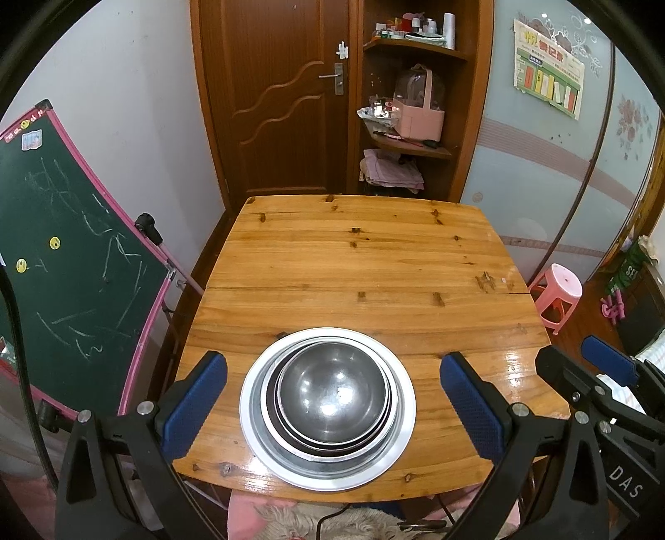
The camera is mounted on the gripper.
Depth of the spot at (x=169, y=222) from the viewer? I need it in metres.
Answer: roughly 1.032m
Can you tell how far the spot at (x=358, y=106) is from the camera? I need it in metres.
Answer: roughly 1.155m
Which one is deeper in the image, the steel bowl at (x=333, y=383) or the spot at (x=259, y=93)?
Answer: the spot at (x=259, y=93)
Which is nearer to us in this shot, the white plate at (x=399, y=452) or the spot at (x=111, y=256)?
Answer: the white plate at (x=399, y=452)
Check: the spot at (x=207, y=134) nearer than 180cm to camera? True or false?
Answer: true
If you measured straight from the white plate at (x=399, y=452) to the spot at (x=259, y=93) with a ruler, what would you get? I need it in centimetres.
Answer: roughly 158.9cm
